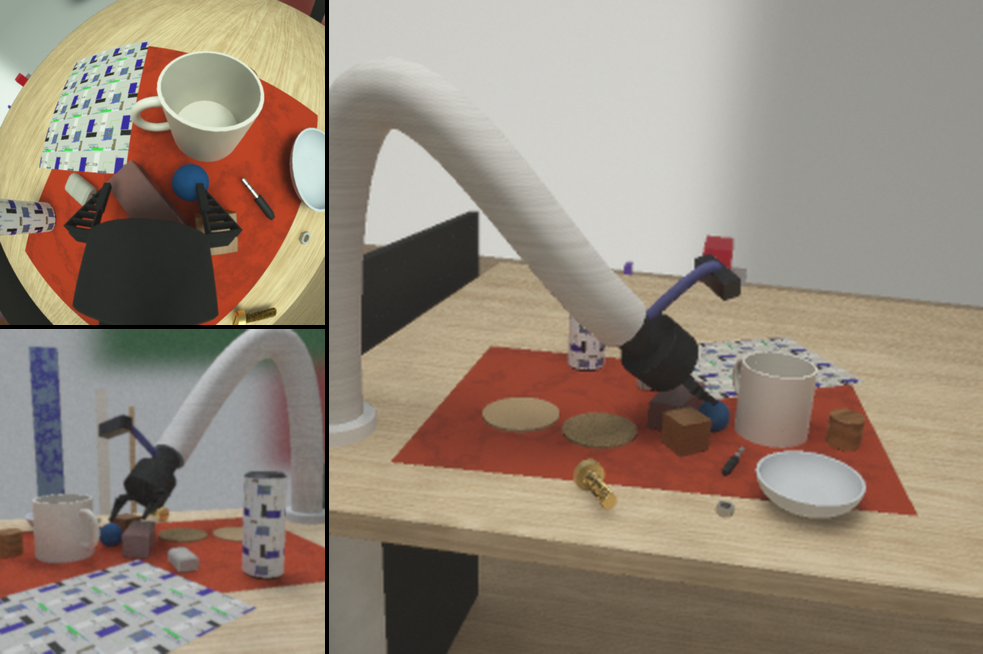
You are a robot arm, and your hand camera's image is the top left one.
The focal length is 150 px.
### How much is the distance from the can at [25, 217] to the bowl at [309, 168]?
a) 171 mm
b) 263 mm
c) 623 mm
d) 404 mm
d)

### Between the plug at [79, 188] and the block at [142, 196], which is at greater depth?
a) the plug
b) the block
a)

### Estimate the distance from the camera to the nut at [305, 238].
a) 213 mm
b) 371 mm
c) 122 mm
c)

### For this image, determine the depth of the can at [25, 217].
a) 145 mm
b) 215 mm
a)

### Are the camera and the mug at [205, 103] less than 400 mm apart?
a) No
b) Yes
b)

